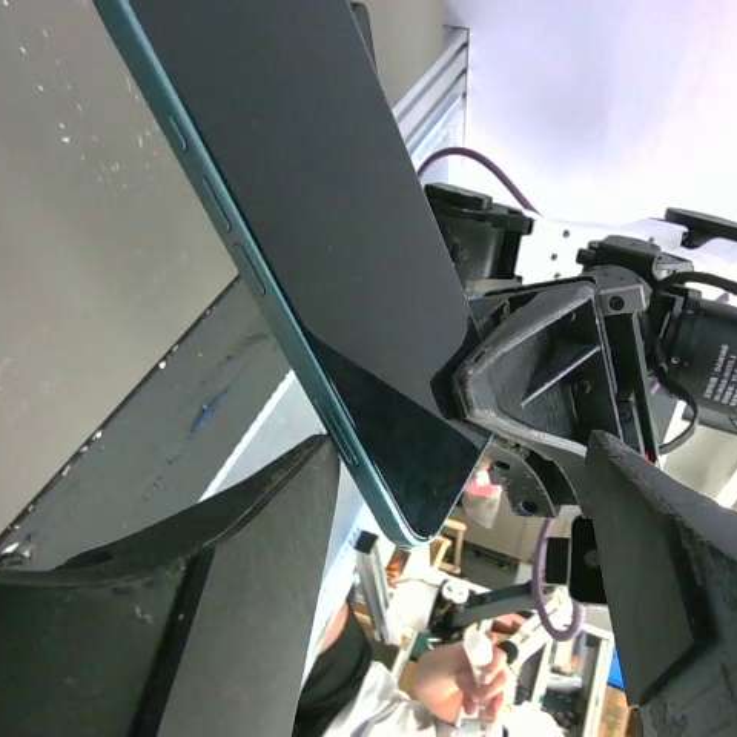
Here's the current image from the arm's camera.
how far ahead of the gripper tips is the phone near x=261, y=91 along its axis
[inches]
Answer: 1.6 inches.
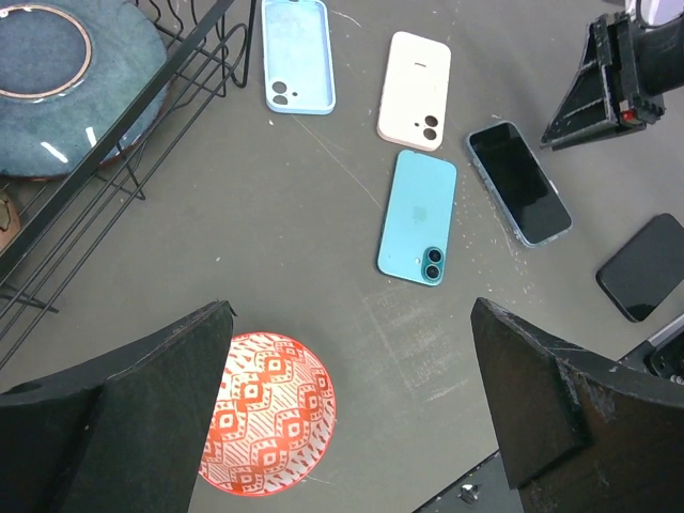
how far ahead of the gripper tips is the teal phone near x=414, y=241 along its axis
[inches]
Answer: 8.4 inches.
